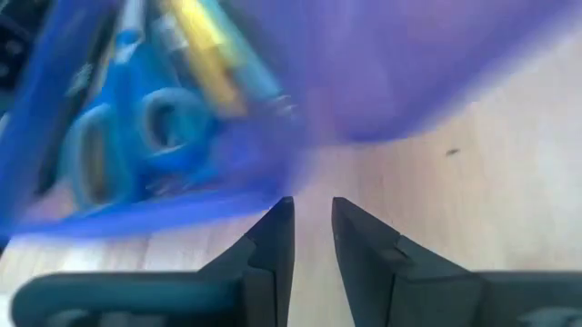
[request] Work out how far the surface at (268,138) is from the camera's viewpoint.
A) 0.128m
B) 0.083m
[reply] A
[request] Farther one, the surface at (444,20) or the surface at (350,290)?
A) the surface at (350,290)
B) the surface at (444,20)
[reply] B
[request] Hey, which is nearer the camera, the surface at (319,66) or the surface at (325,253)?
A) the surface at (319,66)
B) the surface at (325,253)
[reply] B
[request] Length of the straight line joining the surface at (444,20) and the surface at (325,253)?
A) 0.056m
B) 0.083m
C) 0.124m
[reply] C
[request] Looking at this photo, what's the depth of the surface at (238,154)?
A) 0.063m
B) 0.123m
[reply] B
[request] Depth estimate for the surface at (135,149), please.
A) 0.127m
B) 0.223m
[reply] A
